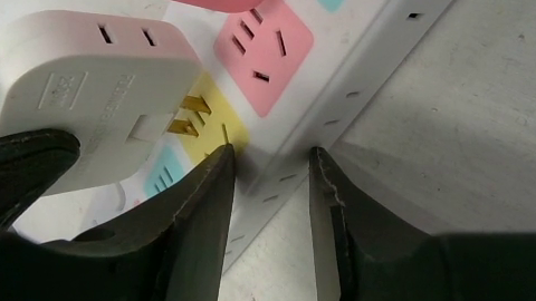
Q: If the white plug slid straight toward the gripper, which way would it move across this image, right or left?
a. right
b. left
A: a.
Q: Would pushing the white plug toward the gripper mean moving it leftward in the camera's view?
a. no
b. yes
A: a.
